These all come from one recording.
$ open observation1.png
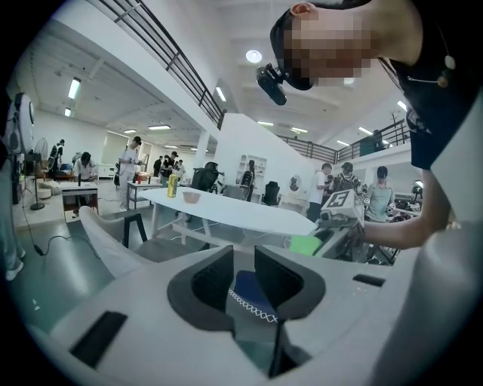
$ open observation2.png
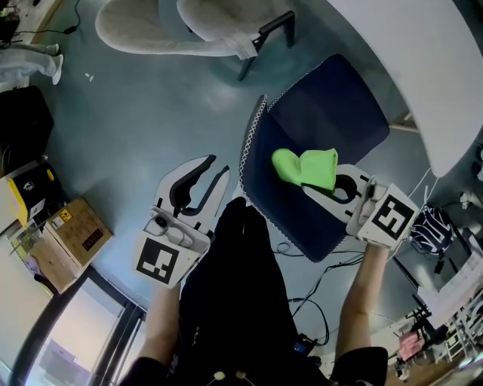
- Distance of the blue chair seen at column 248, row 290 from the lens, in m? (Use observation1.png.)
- Roughly 0.4 m
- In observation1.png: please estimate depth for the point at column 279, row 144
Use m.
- Roughly 3.7 m
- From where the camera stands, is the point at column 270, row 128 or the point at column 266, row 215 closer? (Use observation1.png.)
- The point at column 266, row 215
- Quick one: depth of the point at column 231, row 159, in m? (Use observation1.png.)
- Roughly 3.8 m
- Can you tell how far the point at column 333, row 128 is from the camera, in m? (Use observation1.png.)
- Roughly 4.1 m
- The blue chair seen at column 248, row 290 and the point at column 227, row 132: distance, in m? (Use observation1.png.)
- Roughly 4.3 m
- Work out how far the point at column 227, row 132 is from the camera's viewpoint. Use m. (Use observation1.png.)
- Roughly 3.8 m
